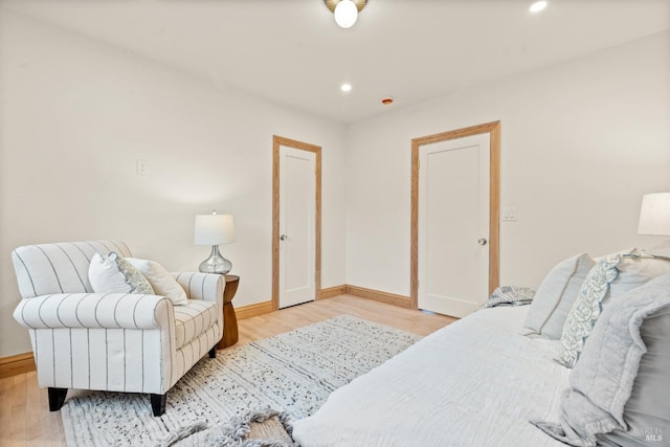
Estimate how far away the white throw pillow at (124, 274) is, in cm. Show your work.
Opposite edges: (89, 281), (150, 283)
True size: about 34.9 cm
Size in the image = sqrt((150 - 89)^2 + (283 - 281)^2) = 61 px
Focal length: about 300 px
Depth = focal length * true size / size in the image = 300 * 34.9 / 61 = 171.6 cm
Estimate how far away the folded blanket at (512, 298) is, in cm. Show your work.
Opposite edges: (489, 297), (535, 294)
True size: about 31.2 cm
Size in the image = sqrt((535 - 489)^2 + (297 - 294)^2) = 46 px
Depth = focal length * true size / size in the image = 300 * 31.2 / 46 = 203.5 cm
